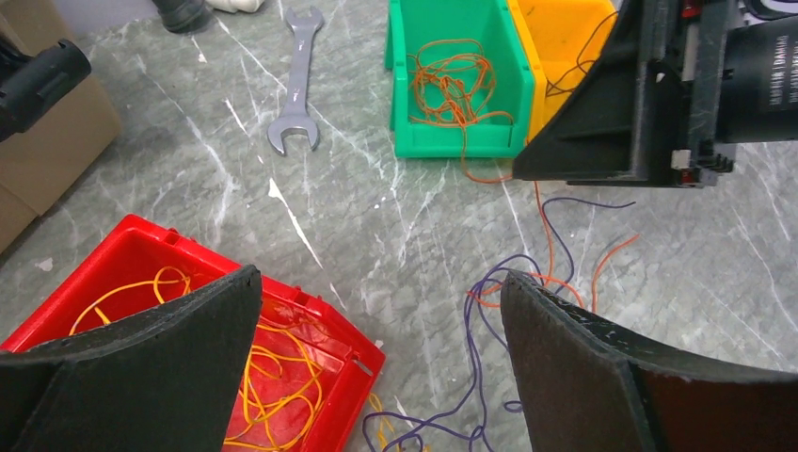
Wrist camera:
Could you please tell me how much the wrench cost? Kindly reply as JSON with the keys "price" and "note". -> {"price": null, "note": "Sorry, the photo does not show what the wrench cost, so I can't tell."}
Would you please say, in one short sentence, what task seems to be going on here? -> It looks as though cords are being sorted by colour into bins.
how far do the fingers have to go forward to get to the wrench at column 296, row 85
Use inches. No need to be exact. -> 12 in
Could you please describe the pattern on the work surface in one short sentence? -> The surface has a marble-like pattern with pale veins running across it.
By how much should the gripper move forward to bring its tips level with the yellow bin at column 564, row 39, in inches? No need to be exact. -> 15 in
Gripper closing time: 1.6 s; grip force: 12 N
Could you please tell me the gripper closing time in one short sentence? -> The gripper closing time is 1.6 s.
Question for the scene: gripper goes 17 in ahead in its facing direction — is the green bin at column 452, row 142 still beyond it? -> no
